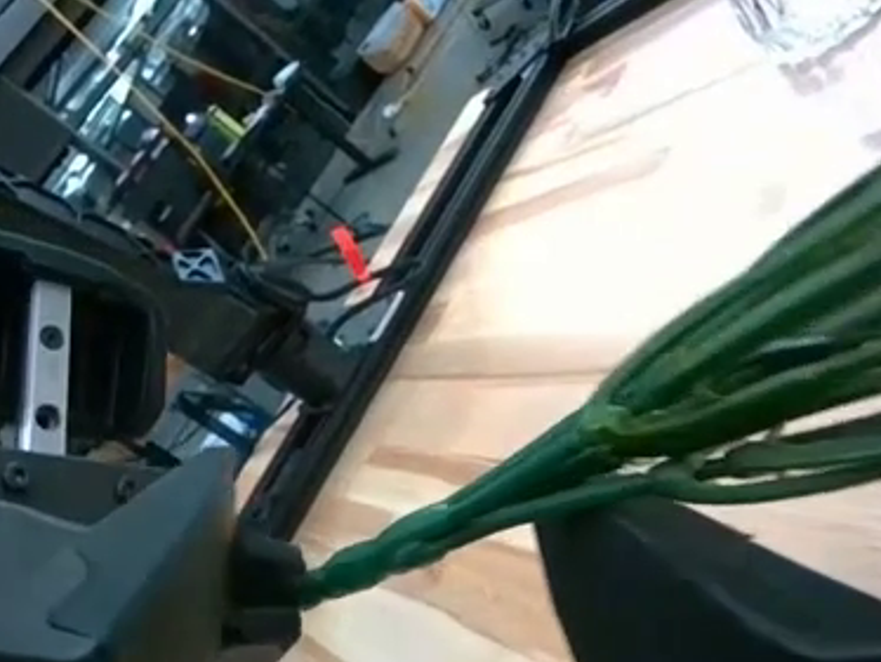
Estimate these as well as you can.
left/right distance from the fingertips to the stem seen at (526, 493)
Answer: 1.4 cm right or so.
